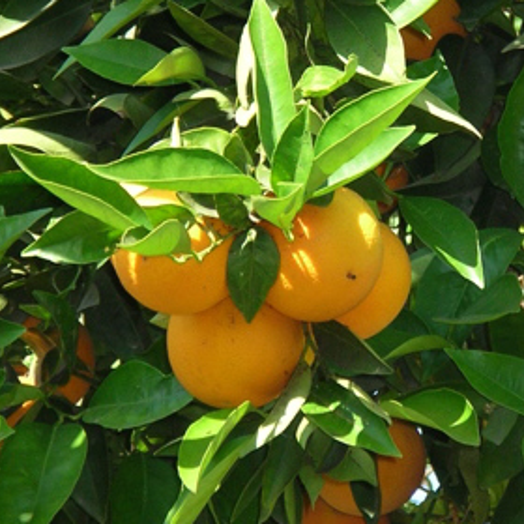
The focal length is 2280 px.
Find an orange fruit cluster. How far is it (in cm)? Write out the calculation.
Pixel: (298, 296)
Edge pixels: (167, 330), (407, 255)
Span in pixels = sqrt((407 - 167)**2 + (330 - 255)**2) = 251 px
Actual span ~ 13.9 cm
Depth = focal length * actual span / span in pixels = 2280 * 13.9 / 251 = 126.3 cm
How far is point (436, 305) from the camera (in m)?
1.455
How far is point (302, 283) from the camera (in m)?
1.239
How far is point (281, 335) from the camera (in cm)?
129.6
